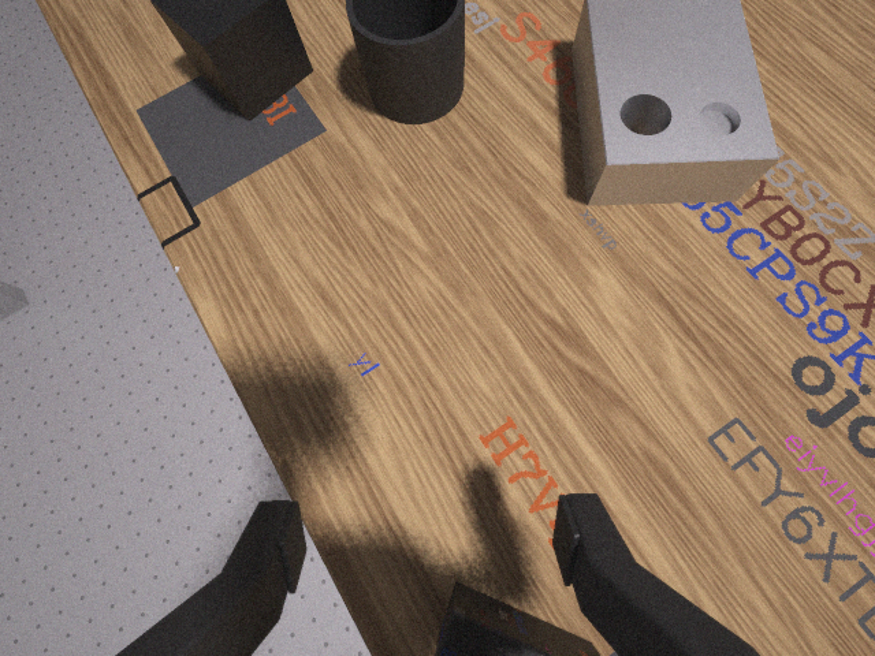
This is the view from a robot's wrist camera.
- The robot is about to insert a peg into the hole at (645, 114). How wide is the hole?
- 0.9 inches.
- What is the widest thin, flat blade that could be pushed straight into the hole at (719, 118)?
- 0.7 inches.
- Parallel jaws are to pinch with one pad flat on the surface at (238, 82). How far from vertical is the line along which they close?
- 90°.
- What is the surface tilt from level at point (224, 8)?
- 0°.
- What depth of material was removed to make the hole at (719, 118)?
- 0.2 inches.
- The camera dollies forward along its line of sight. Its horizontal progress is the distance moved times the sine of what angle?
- 17°.
